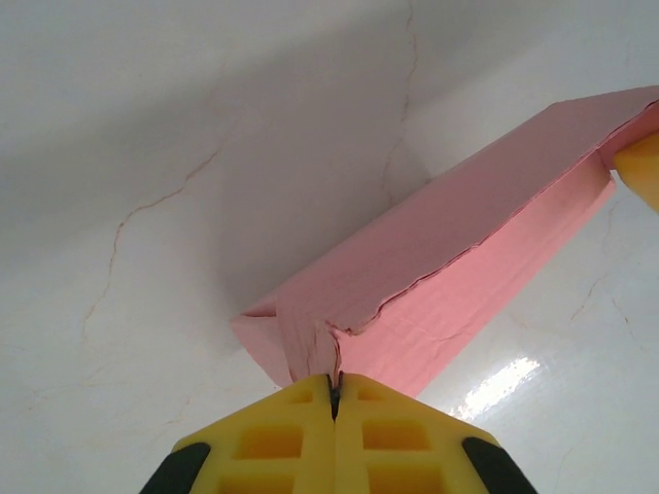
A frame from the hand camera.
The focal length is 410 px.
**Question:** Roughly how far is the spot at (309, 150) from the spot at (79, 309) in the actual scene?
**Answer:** 156 mm

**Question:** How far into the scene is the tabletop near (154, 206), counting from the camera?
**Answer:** 228 mm

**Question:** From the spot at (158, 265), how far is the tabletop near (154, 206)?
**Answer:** 33 mm

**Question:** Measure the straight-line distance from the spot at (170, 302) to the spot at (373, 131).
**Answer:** 159 mm

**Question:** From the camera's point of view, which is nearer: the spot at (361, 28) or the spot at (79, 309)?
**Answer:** the spot at (79, 309)

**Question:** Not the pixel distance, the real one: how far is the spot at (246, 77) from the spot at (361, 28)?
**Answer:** 83 mm

